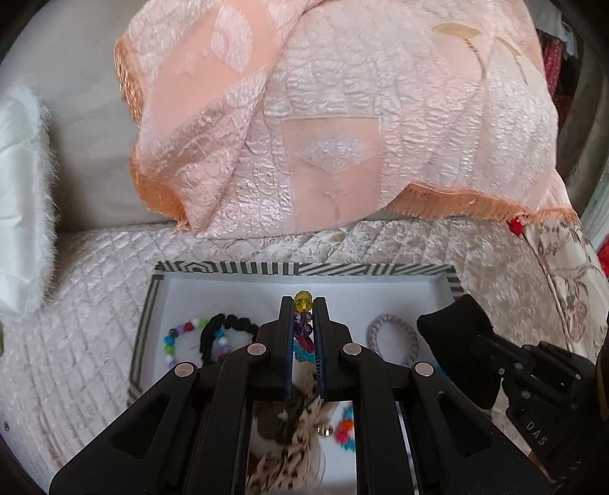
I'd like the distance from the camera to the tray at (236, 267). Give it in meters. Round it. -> 0.22 m
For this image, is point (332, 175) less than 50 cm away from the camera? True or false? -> True
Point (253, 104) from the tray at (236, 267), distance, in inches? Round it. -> 6 in
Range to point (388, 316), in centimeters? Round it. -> 23 cm
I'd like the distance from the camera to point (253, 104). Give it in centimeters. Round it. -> 18 cm
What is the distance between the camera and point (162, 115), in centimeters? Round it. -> 16 cm
